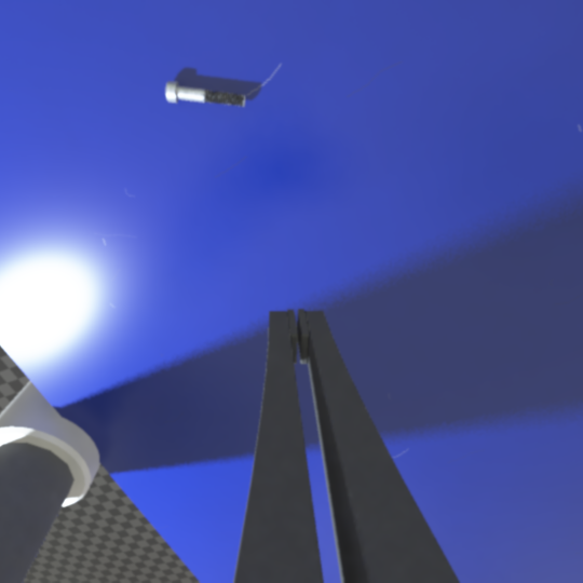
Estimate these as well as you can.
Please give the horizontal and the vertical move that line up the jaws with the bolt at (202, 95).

Approximately 0.040 meters to the left and 0.065 meters up.

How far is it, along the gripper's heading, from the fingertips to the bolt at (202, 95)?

It's 0.103 meters.

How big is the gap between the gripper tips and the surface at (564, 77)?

Approximately 0.187 meters.

